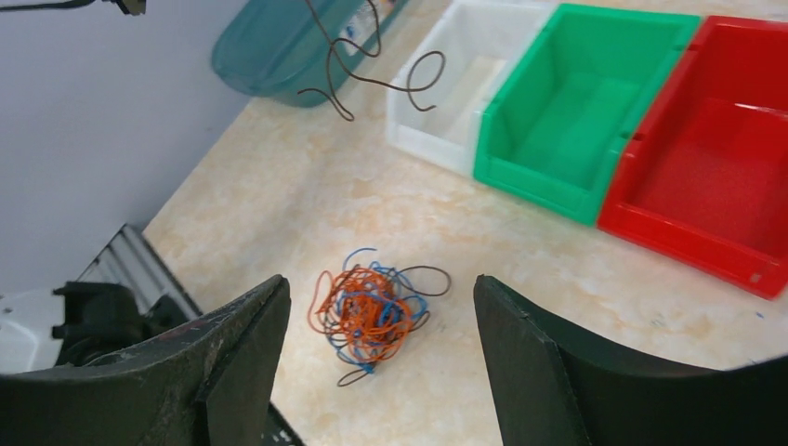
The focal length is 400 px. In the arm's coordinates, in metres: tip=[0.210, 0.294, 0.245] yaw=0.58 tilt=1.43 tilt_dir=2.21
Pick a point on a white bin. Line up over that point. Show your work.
White bin: pixel (485, 30)
Where the gripper would land: (501, 384)
Gap right in the image ~ 0.047 m (measured in the arm's xy plane; from this camera angle, the point appears left of the landing spot)
Gap up in the image ~ 0.369 m
Image right, in the arm's axes = (cos(yaw), sin(yaw)) = (cos(0.58), sin(0.58)) = (0.836, 0.548)
Image up, in the arm's axes = (-sin(yaw), cos(yaw)) = (-0.548, 0.836)
Move = gap right * image right + gap up * image up = 0.047 * (0.836, 0.548) + 0.369 * (-0.548, 0.836) = (-0.163, 0.334) m
Target = tip + move = (0.210, 0.294) + (-0.163, 0.334) = (0.047, 0.628) m
Distance to move = sqrt((-0.163)**2 + 0.334**2) = 0.372 m
Lined up already (within 0.02 m)? 0.372 >= 0.02, so no
